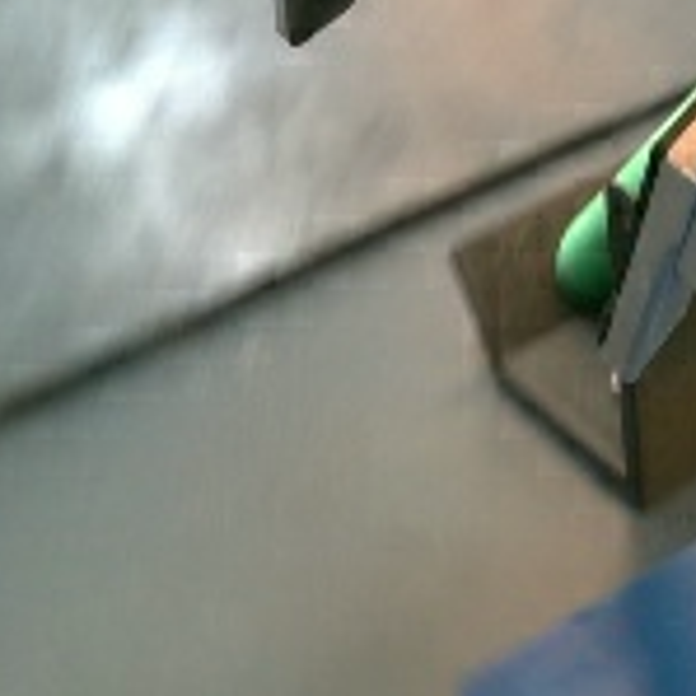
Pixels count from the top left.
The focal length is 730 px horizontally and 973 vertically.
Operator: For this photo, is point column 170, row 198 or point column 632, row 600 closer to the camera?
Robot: Point column 632, row 600
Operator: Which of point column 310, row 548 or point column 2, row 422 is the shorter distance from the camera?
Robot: Point column 310, row 548
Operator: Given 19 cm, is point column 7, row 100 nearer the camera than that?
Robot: No
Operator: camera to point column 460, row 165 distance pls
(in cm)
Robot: Approx. 41.8 cm
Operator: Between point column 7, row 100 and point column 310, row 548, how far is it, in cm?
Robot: Approx. 28.5 cm
